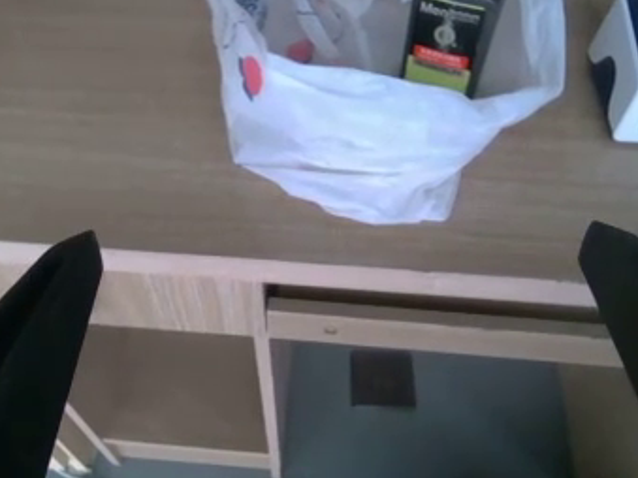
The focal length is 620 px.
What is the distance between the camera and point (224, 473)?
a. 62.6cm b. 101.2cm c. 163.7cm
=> b.
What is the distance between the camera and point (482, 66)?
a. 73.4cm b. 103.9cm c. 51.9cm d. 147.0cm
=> c.
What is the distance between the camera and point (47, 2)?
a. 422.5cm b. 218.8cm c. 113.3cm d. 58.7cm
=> d.
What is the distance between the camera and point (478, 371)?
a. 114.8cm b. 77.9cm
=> a.
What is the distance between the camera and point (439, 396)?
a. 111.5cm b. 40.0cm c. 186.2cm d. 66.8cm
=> a.
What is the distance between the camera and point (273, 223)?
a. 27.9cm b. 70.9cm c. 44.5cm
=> c.
